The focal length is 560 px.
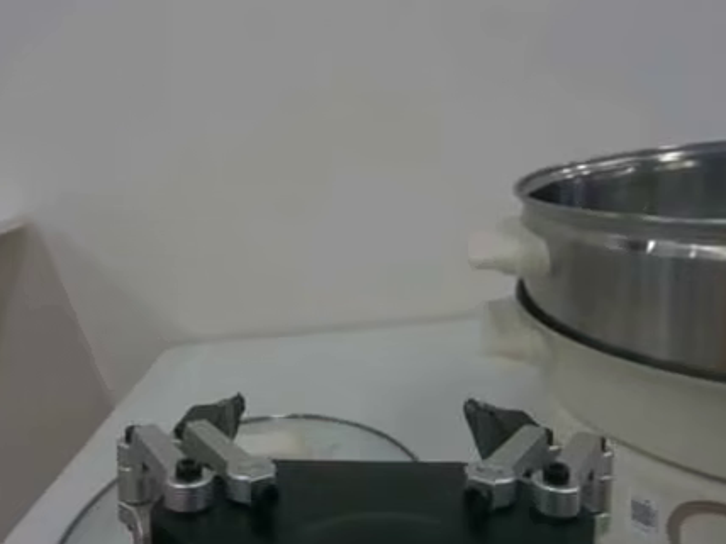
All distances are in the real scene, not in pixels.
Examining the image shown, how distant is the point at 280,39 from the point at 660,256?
0.528 metres

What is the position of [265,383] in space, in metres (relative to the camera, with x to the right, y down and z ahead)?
(-0.110, 0.125, 0.622)

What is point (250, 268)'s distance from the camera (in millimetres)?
730

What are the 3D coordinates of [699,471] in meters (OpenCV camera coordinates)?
(0.168, 0.100, 0.285)

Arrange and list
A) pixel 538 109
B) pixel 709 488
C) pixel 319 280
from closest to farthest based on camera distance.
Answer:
pixel 709 488 < pixel 538 109 < pixel 319 280

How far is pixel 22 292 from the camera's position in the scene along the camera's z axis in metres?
0.762

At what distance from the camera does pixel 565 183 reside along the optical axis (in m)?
0.448

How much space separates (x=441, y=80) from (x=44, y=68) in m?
0.491

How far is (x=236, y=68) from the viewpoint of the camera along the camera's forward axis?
667mm

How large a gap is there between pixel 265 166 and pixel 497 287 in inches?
12.96

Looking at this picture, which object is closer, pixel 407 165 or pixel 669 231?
pixel 669 231

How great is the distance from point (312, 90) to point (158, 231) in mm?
271

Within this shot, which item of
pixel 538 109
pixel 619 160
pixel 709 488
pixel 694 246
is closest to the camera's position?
pixel 694 246

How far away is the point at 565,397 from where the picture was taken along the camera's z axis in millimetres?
349

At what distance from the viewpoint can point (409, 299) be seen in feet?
2.394

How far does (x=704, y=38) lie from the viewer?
25.10 inches

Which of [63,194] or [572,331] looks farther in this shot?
[63,194]

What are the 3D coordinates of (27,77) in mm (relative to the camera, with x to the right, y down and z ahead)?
(-424, -246, 682)

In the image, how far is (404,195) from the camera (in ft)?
2.282

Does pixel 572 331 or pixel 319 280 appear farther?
pixel 319 280

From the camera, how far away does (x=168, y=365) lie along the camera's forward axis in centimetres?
70.9

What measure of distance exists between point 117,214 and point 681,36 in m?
0.706

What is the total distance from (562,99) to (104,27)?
1.811ft
